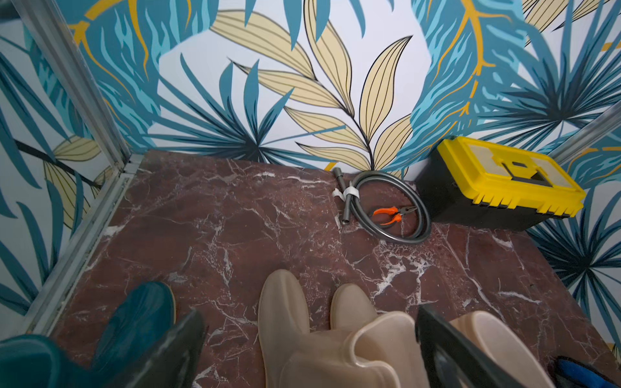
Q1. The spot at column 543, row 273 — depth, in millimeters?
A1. About 606 mm

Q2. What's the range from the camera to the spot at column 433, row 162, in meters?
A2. About 0.608 m

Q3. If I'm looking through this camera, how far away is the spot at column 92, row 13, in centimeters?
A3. About 33.9 cm

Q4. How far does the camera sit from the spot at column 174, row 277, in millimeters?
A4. About 384 mm

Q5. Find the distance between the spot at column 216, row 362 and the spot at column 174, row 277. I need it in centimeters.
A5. About 15.0 cm

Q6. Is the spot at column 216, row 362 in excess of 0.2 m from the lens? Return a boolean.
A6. True

